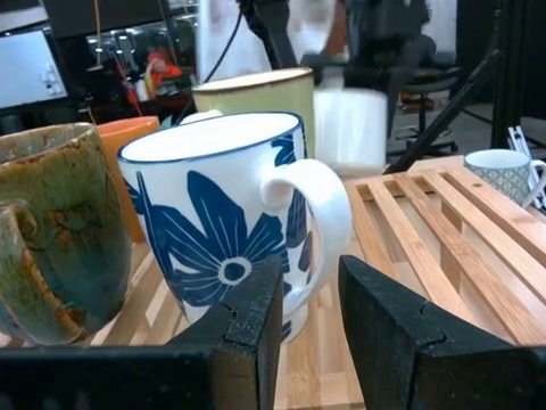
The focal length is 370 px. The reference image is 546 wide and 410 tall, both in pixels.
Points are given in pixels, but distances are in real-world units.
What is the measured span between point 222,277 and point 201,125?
8.7 centimetres

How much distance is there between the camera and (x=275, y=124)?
0.185 meters

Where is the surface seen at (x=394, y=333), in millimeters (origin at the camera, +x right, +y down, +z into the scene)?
(23, 24, 68)

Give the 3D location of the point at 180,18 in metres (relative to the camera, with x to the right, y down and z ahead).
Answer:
(-0.997, -1.997, 3.959)

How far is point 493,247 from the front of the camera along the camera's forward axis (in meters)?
0.239

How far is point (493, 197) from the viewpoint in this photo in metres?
0.303

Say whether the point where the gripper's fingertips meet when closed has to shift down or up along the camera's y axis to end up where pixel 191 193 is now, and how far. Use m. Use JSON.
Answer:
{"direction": "up", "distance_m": 0.025}

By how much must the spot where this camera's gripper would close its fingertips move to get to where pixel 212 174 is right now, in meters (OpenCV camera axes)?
(-0.033, -0.031, 0.026)

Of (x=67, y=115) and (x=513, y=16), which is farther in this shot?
(x=67, y=115)

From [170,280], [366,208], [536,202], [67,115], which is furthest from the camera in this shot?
[67,115]

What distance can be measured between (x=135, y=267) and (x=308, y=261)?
170 millimetres

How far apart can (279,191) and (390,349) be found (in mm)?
81

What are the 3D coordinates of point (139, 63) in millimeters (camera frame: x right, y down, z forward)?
(-1450, -1535, 4000)

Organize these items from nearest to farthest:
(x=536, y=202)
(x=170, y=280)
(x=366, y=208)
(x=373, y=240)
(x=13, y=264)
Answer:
(x=13, y=264), (x=170, y=280), (x=373, y=240), (x=366, y=208), (x=536, y=202)

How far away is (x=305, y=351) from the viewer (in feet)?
0.609

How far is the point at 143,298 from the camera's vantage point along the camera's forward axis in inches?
9.88

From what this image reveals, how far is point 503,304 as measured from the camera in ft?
0.626

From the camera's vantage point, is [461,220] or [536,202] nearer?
[461,220]

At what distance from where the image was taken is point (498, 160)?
20.66 inches

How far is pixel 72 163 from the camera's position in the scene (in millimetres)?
180

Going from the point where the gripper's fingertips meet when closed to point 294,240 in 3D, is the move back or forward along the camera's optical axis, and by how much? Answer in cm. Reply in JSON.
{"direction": "forward", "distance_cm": 5.1}

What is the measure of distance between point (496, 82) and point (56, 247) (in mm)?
745

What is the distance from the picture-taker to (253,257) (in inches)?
6.05

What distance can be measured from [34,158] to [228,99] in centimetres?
12.7

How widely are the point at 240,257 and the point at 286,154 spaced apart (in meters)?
0.046

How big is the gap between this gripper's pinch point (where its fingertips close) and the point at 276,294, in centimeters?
2.9
